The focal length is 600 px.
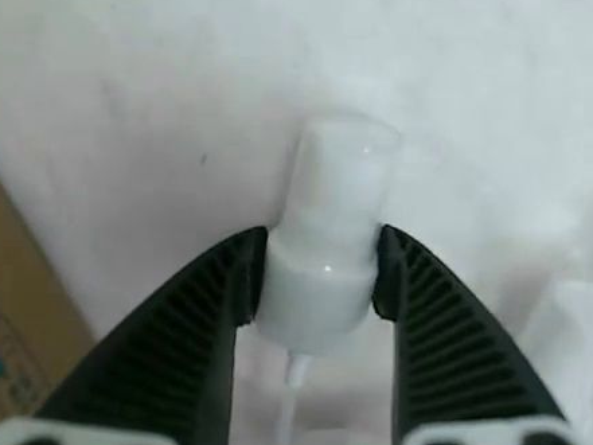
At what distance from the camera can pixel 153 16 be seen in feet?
0.401

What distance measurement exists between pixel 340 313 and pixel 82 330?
0.066 m

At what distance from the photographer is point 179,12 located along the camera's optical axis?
0.398 ft

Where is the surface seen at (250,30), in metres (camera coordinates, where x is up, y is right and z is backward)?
(0.039, -0.009, -0.121)

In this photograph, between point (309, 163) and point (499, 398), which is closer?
point (499, 398)

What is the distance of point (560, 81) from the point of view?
0.393ft

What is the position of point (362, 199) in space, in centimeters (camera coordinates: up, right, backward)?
(0.5, 1.4, -12.5)

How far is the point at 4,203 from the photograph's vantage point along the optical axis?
5.42 inches

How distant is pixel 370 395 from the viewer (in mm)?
164

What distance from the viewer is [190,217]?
0.470ft

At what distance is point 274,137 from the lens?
5.20 inches

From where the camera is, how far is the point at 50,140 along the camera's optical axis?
13.7 cm

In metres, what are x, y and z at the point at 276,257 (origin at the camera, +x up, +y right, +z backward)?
(-0.007, -0.004, -0.128)

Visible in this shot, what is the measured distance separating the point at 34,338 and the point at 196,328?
0.052 metres

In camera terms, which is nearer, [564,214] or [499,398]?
[499,398]

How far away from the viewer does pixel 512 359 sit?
9.7 cm

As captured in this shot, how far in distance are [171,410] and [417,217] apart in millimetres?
72

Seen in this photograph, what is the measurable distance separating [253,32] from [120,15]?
27 mm

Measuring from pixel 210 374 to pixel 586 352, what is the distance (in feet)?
0.302

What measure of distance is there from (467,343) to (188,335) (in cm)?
4.6
